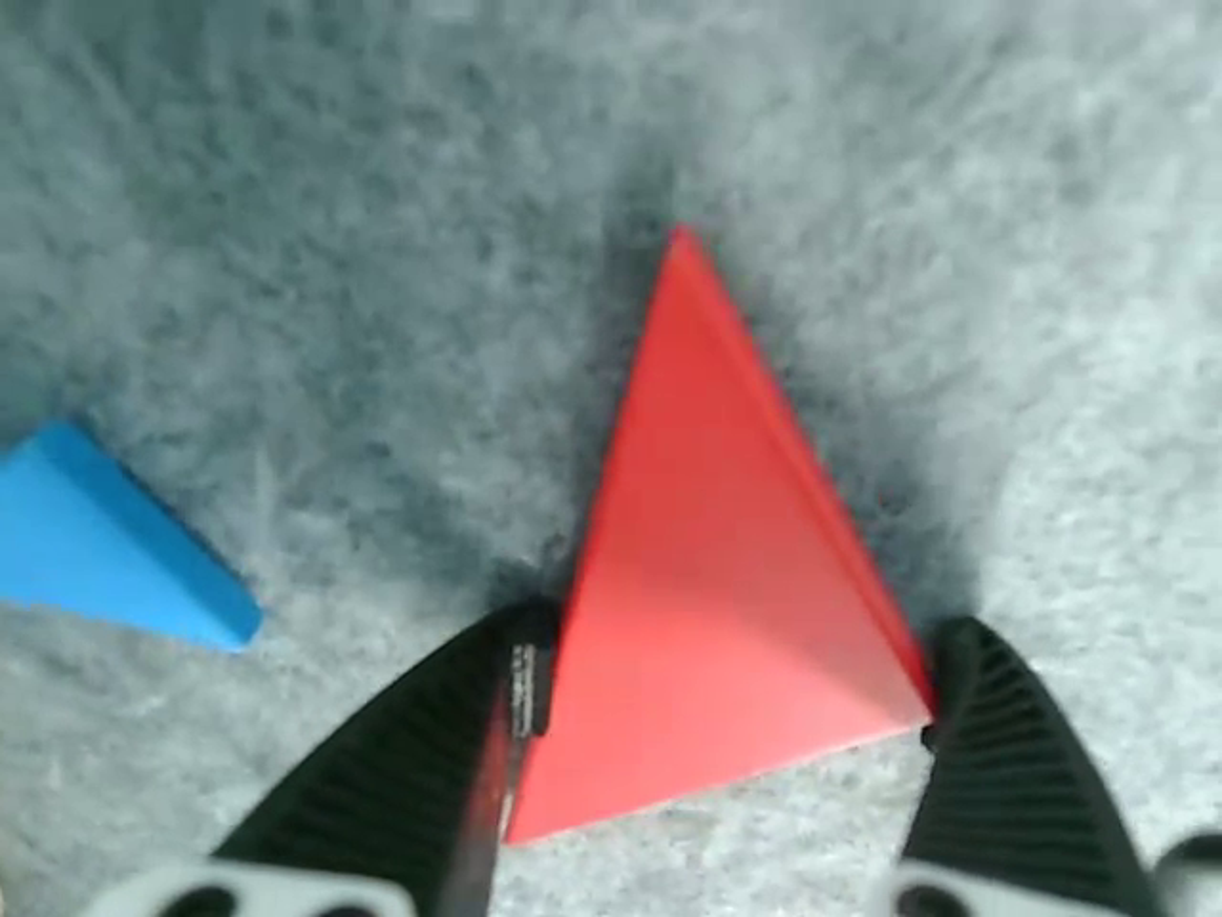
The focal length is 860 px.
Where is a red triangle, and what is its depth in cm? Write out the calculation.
Location: (736, 644)
Endpoints: (589, 533), (902, 619)
Size in the image = sqrt((902 - 589)^2 + (619 - 533)^2) = 325 px
Real size ≈ 3.9 cm
Distance = focal length * real size / size in the image = 860 * 3.9 / 325 = 10.3 cm
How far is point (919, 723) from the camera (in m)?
0.107
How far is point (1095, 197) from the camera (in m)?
0.084
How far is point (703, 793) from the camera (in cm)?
13.2
